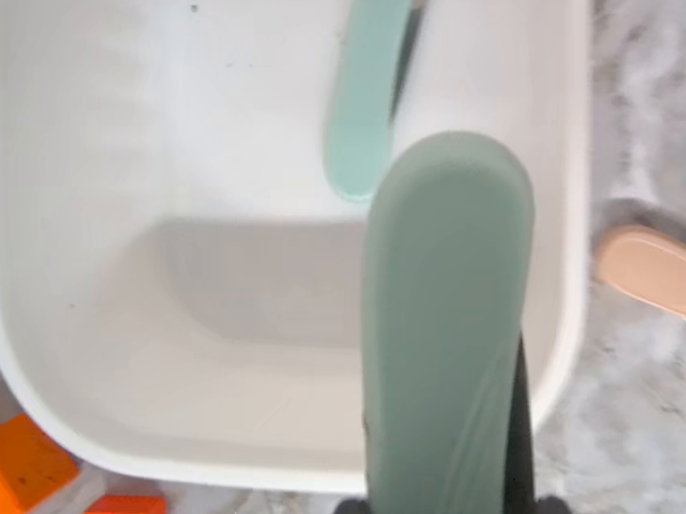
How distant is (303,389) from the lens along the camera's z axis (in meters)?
0.24

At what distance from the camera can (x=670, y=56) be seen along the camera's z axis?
0.20 meters

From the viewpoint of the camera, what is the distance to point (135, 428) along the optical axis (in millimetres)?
208

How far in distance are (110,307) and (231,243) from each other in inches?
1.70

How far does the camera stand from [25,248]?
20.2 cm

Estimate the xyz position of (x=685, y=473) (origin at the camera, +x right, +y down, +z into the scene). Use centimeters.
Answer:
(11.8, 6.9, 21.1)

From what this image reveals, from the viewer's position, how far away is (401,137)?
22.5 cm

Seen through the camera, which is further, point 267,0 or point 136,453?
point 267,0

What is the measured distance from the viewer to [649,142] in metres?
0.20

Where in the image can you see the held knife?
(446, 318)

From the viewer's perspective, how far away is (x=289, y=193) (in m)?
0.24

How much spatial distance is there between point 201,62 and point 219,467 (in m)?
0.13

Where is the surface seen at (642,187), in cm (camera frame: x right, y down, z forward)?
(10.3, -2.2, 20.3)

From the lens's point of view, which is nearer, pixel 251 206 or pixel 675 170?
pixel 675 170

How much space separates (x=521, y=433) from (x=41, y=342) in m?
0.16

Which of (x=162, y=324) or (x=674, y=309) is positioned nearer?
(x=674, y=309)

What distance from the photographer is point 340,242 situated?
235 mm

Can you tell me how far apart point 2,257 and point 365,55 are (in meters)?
0.12
